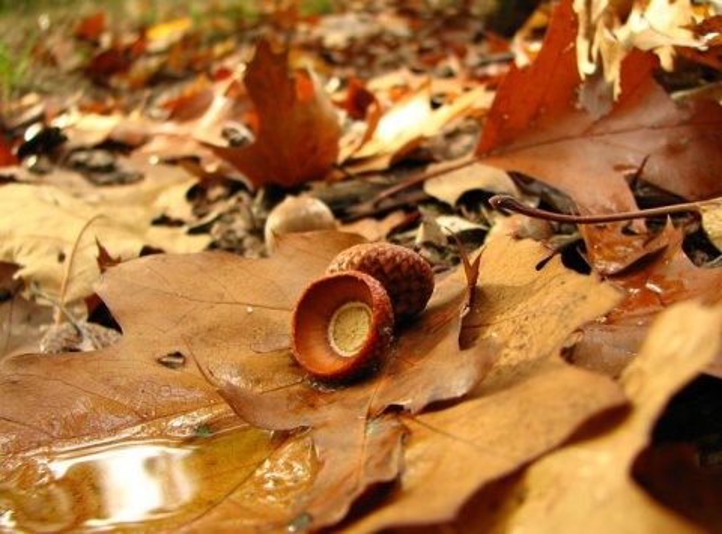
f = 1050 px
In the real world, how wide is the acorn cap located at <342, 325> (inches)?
Best guess: 0.8 in.

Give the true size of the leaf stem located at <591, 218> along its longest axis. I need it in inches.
Looks like 1.6 in.

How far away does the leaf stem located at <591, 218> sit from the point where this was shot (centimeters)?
The leaf stem located at <591, 218> sits about 19.0 cm away.

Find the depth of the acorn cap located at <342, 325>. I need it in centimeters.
Depth: 20.3 cm.

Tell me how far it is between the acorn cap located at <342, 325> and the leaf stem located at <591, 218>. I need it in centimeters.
Roughly 5.1 cm.

